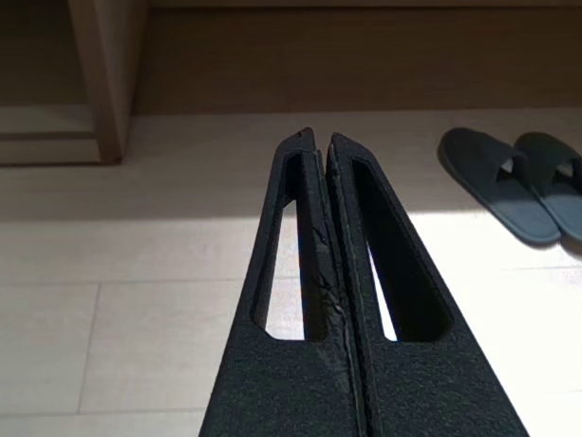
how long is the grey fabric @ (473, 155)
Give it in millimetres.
259 mm
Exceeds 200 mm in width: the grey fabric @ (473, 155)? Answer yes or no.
no
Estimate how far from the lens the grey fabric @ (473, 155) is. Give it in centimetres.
106.2 cm
